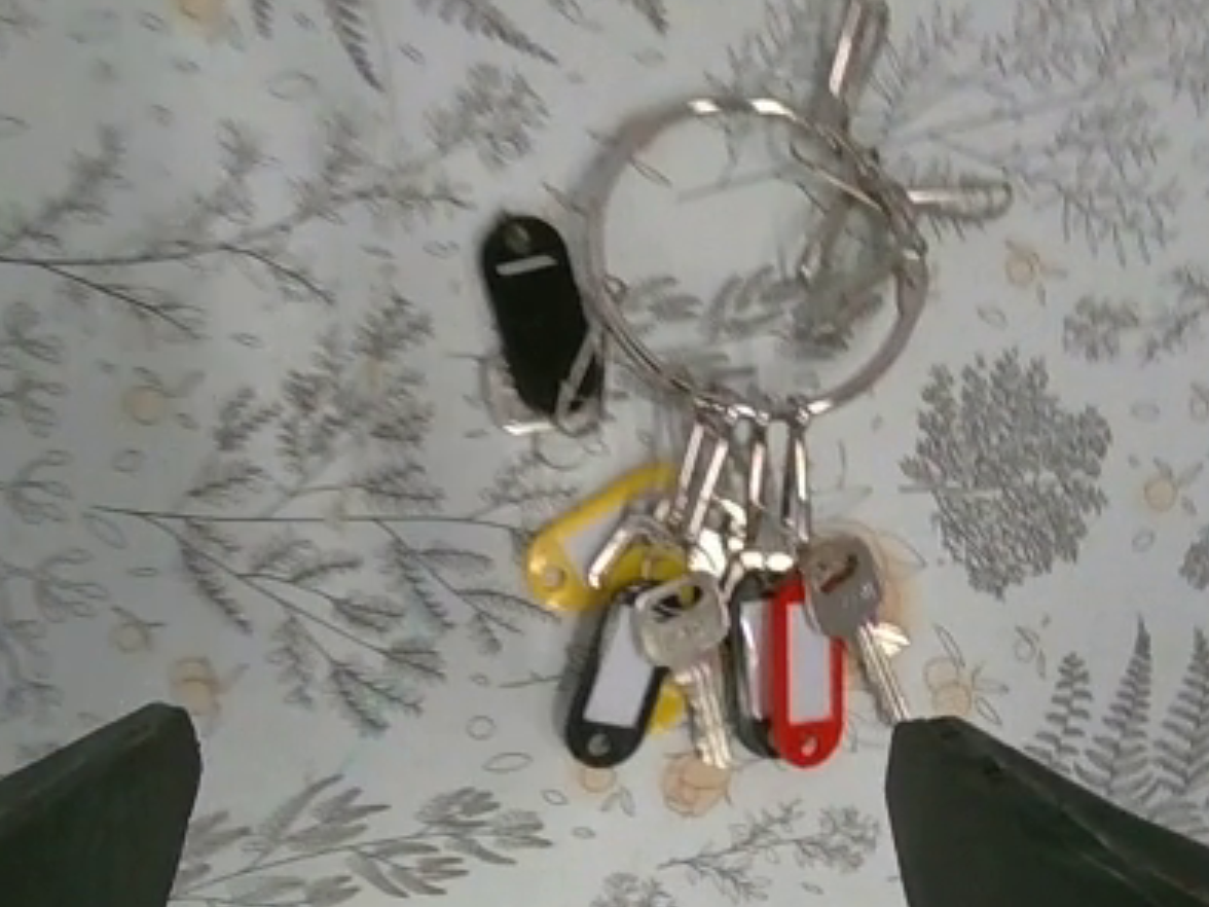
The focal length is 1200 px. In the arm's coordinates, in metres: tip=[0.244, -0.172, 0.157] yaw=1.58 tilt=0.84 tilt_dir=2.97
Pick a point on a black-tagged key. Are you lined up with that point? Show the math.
Black-tagged key: at (528, 266)
Where the gripper would land if it went straight down: (428, 635)
Gap right in the image ≈ 0.024 m
Gap up in the image ≈ 0.088 m
Image right, in the arm's axes = (cos(yaw), sin(yaw)) = (cos(1.58), sin(1.58)) = (-0.009, 1.000)
Image up, in the arm's axes = (-sin(yaw), cos(yaw)) = (-1.000, -0.009)
Move = gap right × image right + gap up × image up = 0.024 × (-0.009, 1.000) + 0.088 × (-1.000, -0.009) = (-0.088, 0.023) m
New position = tip + move = (0.244, -0.172) + (-0.088, 0.023) = (0.156, -0.149) m
Length of the move = √((-0.088)² + 0.023²) = 0.091 m
Lined up (within 0.02 m)? 0.091 ≥ 0.02, so no
